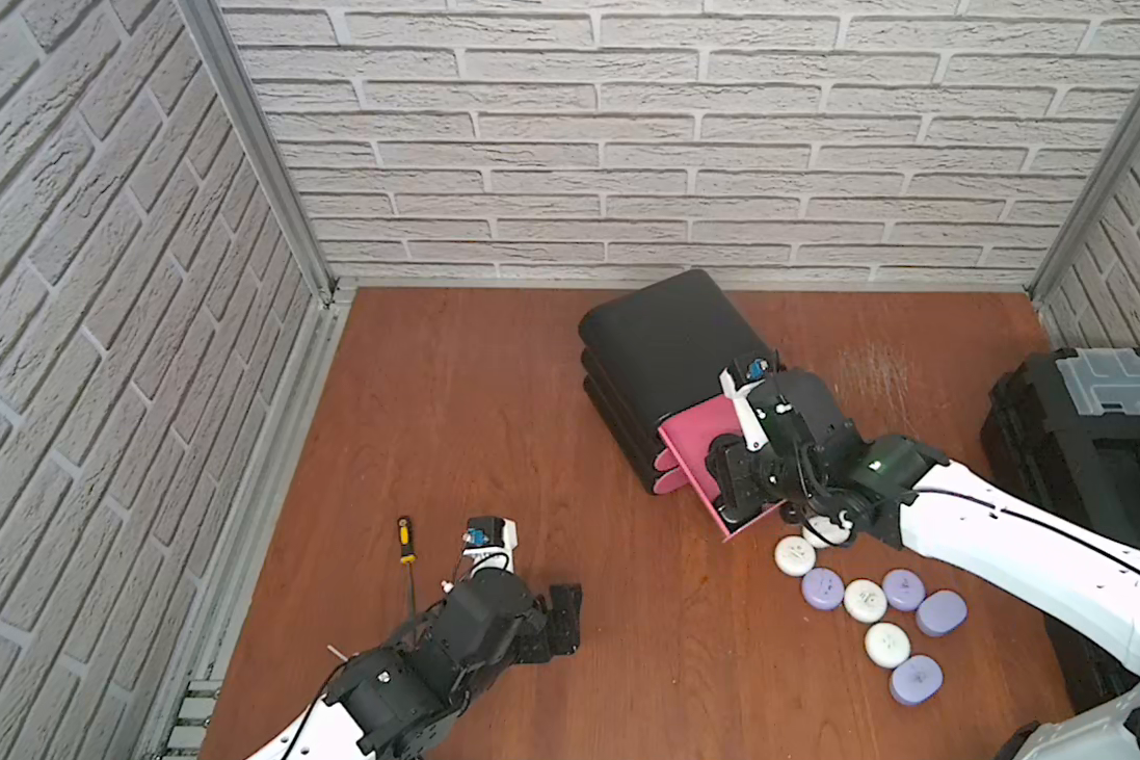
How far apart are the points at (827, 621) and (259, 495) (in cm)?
77.3
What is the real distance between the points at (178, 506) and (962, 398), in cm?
104.3
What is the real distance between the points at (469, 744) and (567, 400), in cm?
46.1
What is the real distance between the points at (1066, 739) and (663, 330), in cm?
59.0
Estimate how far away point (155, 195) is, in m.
0.843
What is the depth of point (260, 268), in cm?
108.0
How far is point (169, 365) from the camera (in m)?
0.869
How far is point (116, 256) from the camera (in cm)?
77.4
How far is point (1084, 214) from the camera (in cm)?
111.6
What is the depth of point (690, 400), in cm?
87.0
